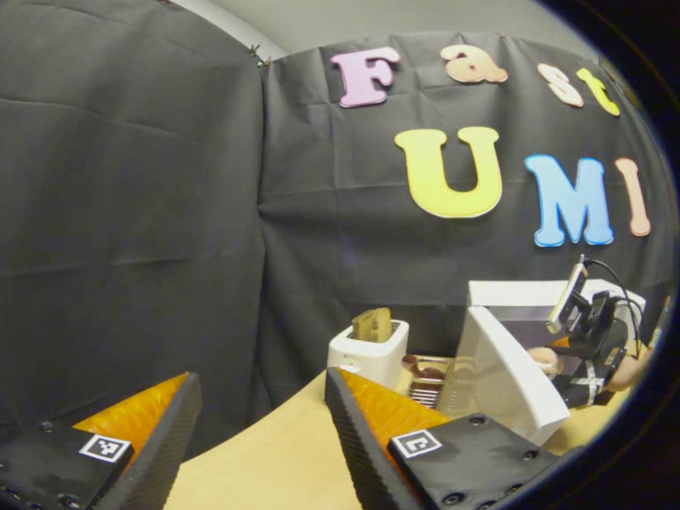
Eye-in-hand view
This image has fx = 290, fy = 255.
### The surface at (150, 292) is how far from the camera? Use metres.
0.539 m

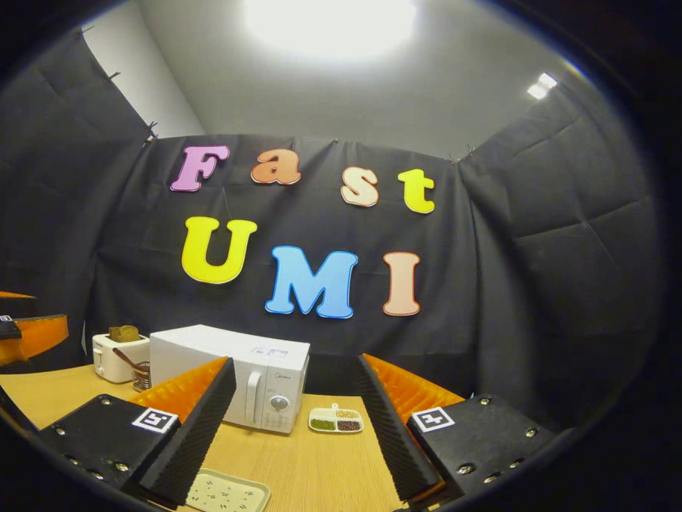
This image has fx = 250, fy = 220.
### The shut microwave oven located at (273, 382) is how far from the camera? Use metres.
0.449 m

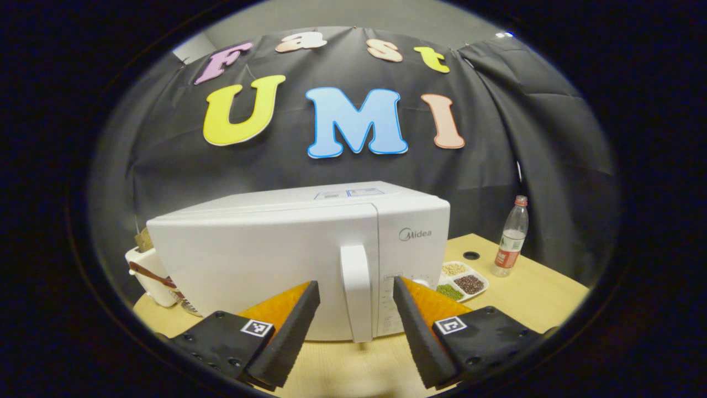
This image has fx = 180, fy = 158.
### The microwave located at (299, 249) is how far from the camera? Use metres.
0.146 m

